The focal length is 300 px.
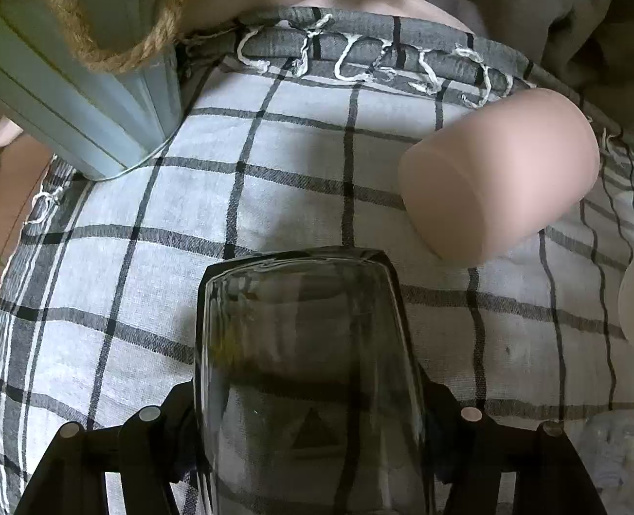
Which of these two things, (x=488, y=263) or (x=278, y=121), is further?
(x=278, y=121)

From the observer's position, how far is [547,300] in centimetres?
12.9

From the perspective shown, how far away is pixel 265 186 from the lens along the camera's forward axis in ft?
0.516

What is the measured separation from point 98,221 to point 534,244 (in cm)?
26.5

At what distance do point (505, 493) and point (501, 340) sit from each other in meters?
0.079

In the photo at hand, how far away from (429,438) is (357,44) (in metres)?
0.247

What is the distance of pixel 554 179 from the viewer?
0.101 m

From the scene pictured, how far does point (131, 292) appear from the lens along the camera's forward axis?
5.12 inches

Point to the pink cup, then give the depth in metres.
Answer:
(498, 172), 0.095 metres

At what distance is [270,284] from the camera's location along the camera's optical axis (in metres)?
0.087

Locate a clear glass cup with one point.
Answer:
[314, 411]

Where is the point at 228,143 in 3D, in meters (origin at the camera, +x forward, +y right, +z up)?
(0.173, -0.055, 0.073)

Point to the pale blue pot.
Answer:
[70,95]

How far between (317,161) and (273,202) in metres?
0.037

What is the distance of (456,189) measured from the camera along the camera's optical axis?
101 millimetres

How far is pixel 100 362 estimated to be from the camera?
0.371ft

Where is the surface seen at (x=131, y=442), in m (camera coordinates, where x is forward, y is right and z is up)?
(0.055, -0.048, -0.047)

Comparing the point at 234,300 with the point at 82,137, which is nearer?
the point at 234,300

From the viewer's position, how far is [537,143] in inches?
3.81

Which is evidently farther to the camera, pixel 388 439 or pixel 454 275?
pixel 454 275
